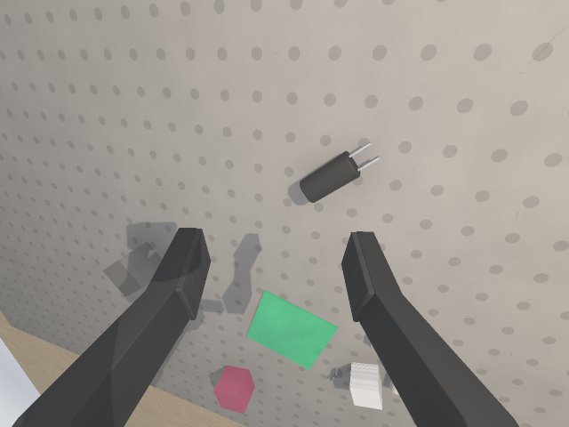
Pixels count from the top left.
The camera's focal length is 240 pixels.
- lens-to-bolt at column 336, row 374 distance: 31 cm
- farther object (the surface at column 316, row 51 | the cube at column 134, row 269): The cube at column 134, row 269
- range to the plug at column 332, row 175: 19 cm
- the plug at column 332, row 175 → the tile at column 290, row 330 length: 21 cm
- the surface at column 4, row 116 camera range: 31 cm
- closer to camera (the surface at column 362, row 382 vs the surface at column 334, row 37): The surface at column 334, row 37
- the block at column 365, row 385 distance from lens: 27 cm
